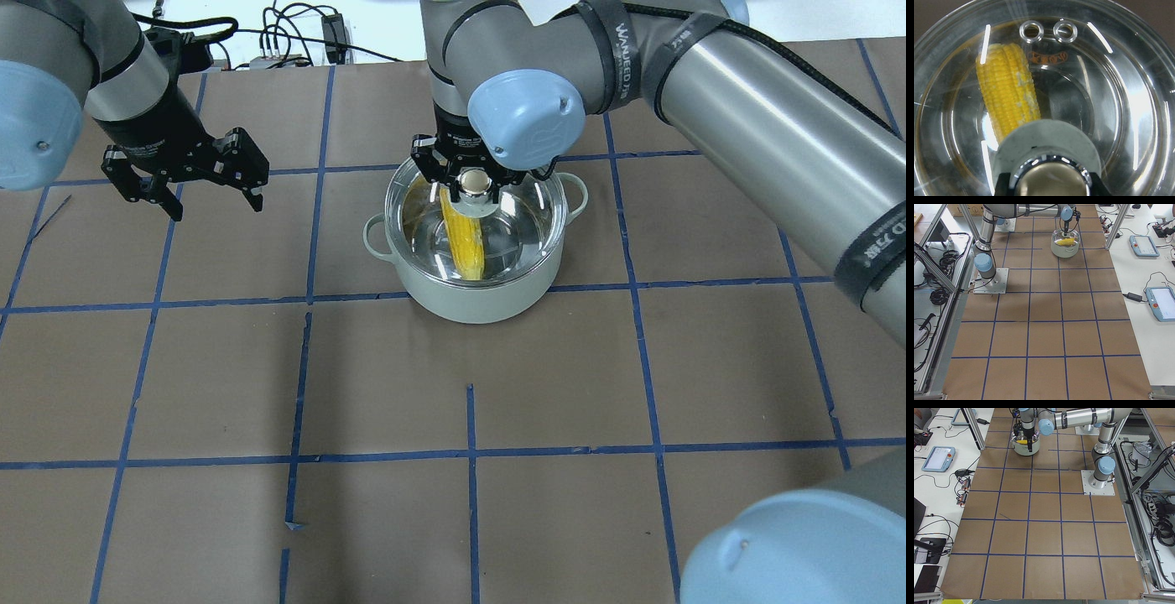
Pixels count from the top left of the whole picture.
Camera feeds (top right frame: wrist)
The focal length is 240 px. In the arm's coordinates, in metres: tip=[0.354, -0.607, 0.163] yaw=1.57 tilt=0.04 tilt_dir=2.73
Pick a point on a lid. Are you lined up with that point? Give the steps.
Lid: at (1111, 77)
Where the gripper would land: (1047, 185)
Error right in the picture ≈ 0.070 m
Error up in the picture ≈ 0.071 m
Picture right, in the arm's axes = (cos(yaw), sin(yaw)) = (cos(1.57), sin(1.57)) = (0.001, 1.000)
Picture up, in the arm's axes = (-sin(yaw), cos(yaw)) = (-1.000, 0.001)
Move = error right × picture right + error up × picture up = 0.070 × (0.001, 1.000) + 0.071 × (-1.000, 0.001) = (-0.071, 0.070) m
Target = tip + move = (0.354, -0.607) + (-0.071, 0.070) = (0.283, -0.537) m
Length of the move = √((-0.071)² + 0.070²) = 0.100 m
Lined up (within 0.02 m)? 0.100 ≥ 0.02, so no
